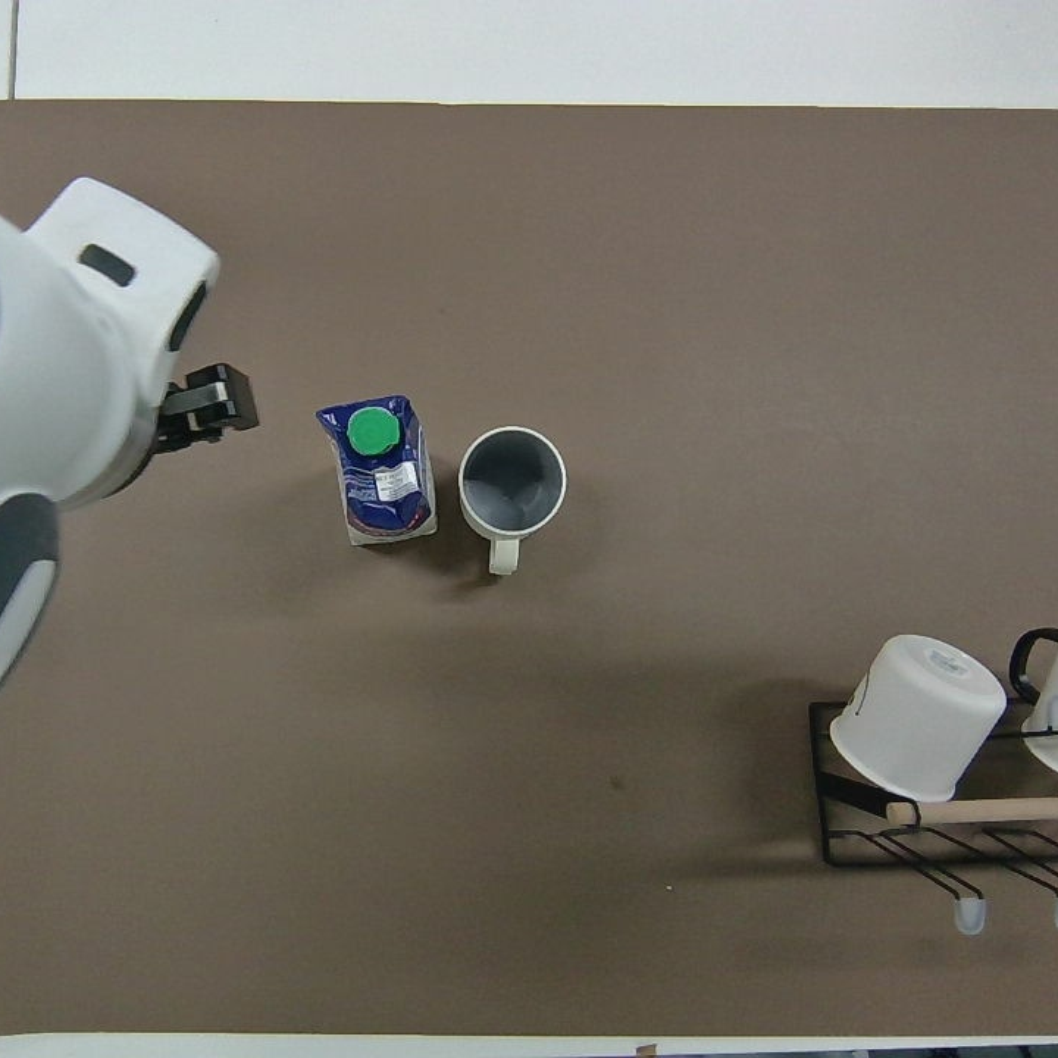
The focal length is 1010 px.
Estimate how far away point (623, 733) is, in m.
0.84
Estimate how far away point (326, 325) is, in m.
0.88
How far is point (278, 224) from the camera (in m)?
0.88
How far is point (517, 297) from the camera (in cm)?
87.8
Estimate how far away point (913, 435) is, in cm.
86.2
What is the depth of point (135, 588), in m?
0.85
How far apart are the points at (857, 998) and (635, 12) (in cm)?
87.1
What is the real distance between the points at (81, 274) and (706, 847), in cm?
67.7
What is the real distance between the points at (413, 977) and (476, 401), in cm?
48.1
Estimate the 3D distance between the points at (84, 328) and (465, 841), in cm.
63.2
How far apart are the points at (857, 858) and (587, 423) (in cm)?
42.1
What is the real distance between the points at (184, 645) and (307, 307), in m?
0.31
